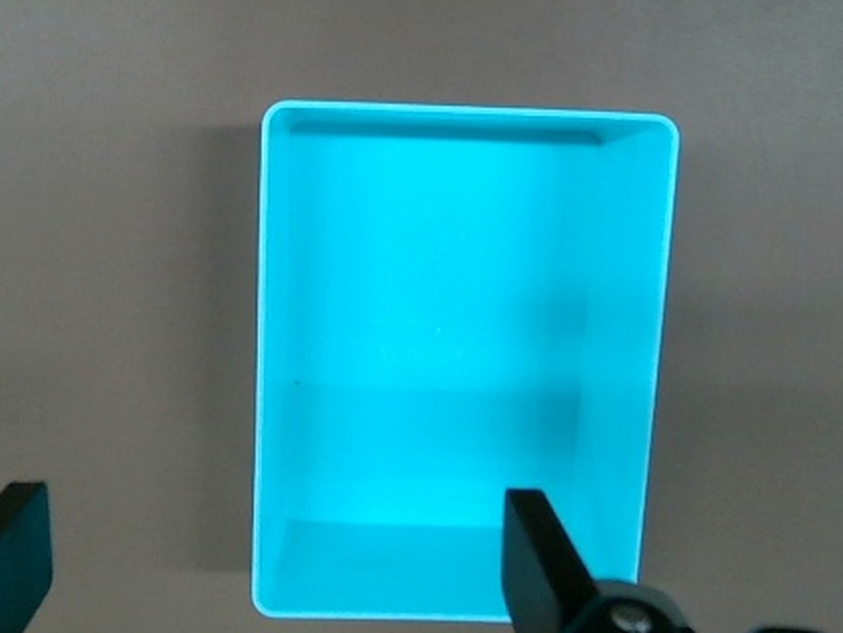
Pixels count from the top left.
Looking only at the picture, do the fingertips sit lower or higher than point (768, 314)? lower
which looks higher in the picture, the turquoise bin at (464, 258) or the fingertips the turquoise bin at (464, 258)
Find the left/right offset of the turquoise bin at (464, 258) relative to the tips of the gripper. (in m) 0.11 m right
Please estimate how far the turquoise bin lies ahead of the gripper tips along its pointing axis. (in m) 0.39 m
